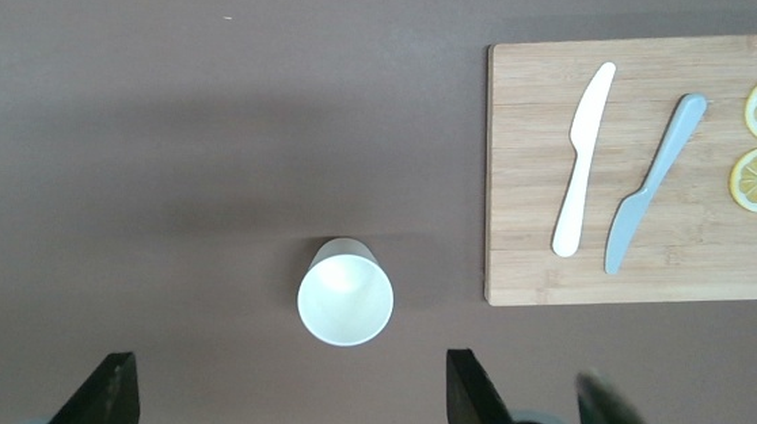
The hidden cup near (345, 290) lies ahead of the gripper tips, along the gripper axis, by 12.1 in.
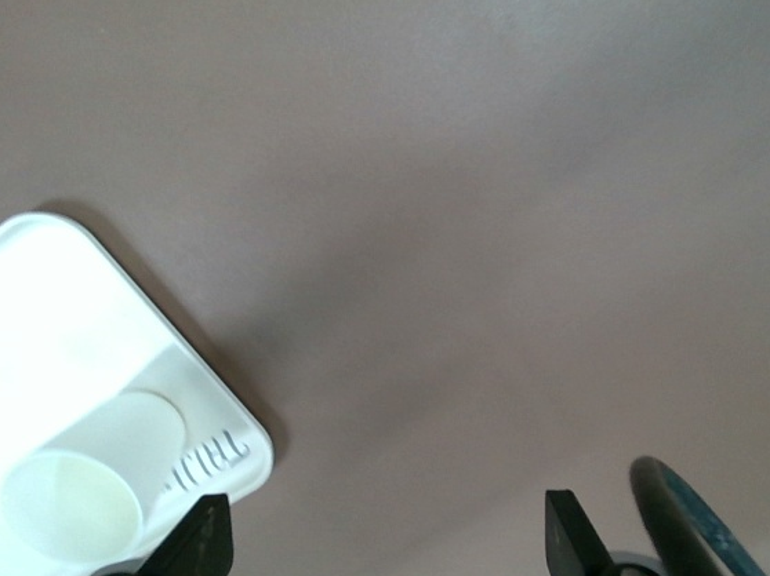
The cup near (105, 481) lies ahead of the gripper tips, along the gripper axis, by 4.9 in.
